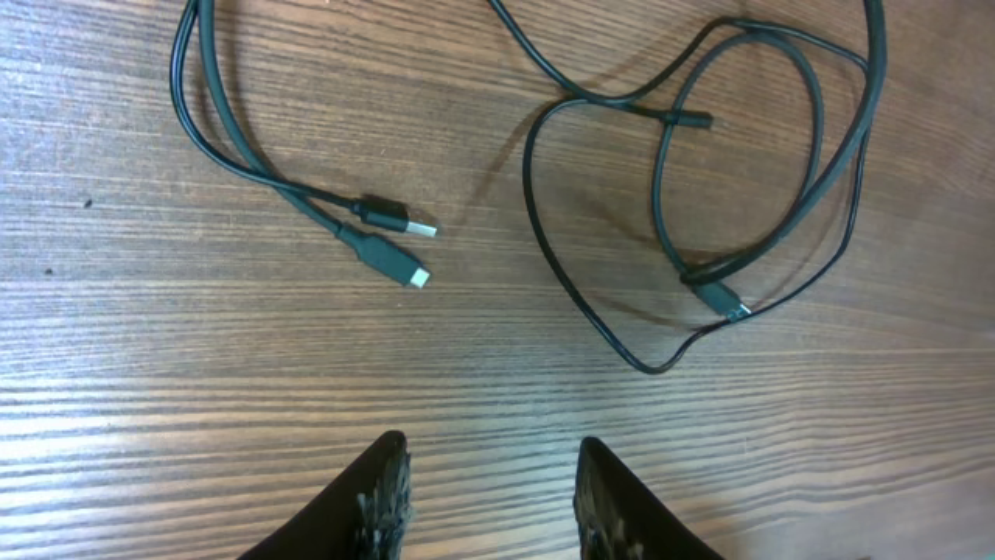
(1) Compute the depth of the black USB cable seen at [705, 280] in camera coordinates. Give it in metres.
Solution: Approximately 0.274 m
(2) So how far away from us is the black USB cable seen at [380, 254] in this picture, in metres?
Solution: Approximately 0.196 m
